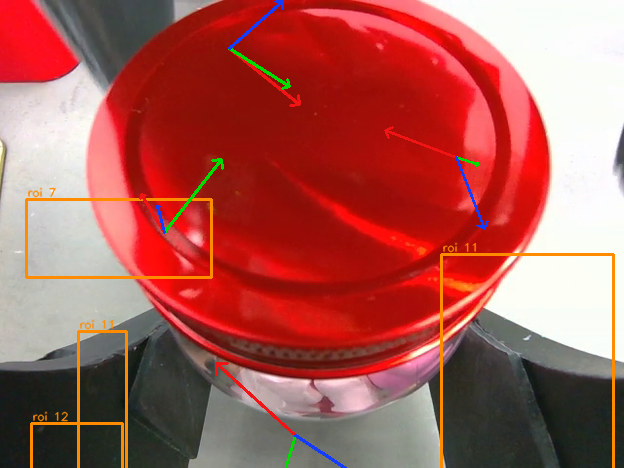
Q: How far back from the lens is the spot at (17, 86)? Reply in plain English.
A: The range from the camera to the spot at (17, 86) is 9.5 inches.
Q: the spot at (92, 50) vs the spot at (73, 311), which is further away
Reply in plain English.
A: Of the spot at (92, 50) and the spot at (73, 311), the more distant from the viewpoint is the spot at (73, 311).
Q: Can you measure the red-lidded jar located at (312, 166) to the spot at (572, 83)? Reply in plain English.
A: The direct distance between the red-lidded jar located at (312, 166) and the spot at (572, 83) works out to 9.7 inches.
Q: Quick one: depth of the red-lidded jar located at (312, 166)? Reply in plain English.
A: The red-lidded jar located at (312, 166) appears at a camera distance of 2.2 inches.
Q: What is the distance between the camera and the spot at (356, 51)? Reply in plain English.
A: The depth of the spot at (356, 51) is 2.5 inches.
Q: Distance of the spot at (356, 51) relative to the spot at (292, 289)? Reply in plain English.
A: In the real scene, the spot at (292, 289) and the spot at (356, 51) are separated by 1.6 inches, point to point.
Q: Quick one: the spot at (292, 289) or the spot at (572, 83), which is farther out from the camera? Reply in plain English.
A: Of the spot at (572, 83) and the spot at (292, 289), the one sitting further away is the spot at (572, 83).
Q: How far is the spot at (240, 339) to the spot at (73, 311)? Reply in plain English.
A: Measured point to point, the spot at (240, 339) and the spot at (73, 311) are 6.5 inches apart.
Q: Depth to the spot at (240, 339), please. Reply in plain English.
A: The image puts the spot at (240, 339) at a depth of 1.9 inches.
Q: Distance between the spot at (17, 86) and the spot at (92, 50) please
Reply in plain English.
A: The spot at (17, 86) and the spot at (92, 50) sit about 9.4 inches from each other.
